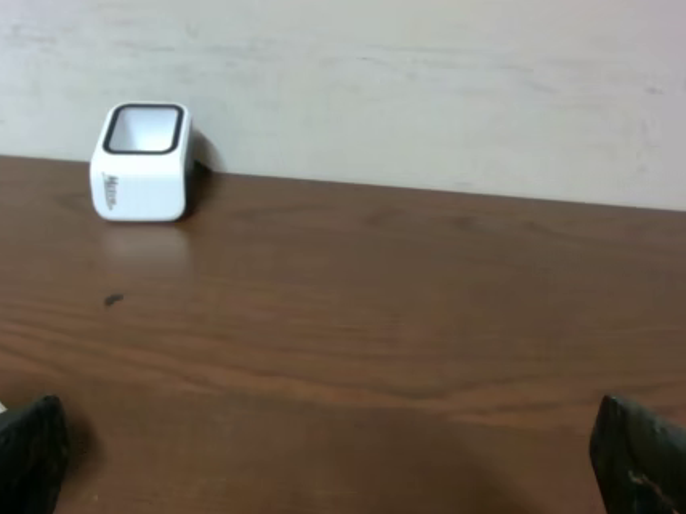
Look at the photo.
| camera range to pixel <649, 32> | 0.52 metres. |
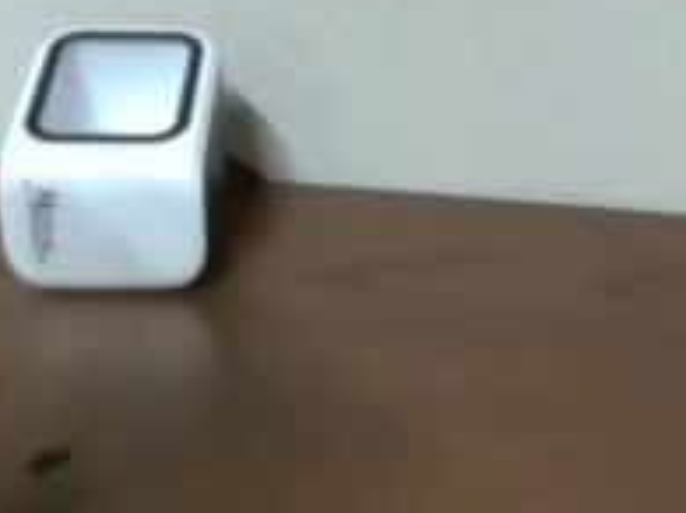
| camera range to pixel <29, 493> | 0.40 metres. |
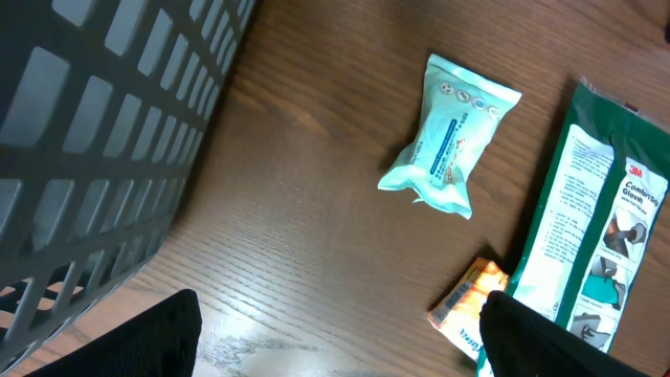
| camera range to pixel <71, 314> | 0.15 metres. |
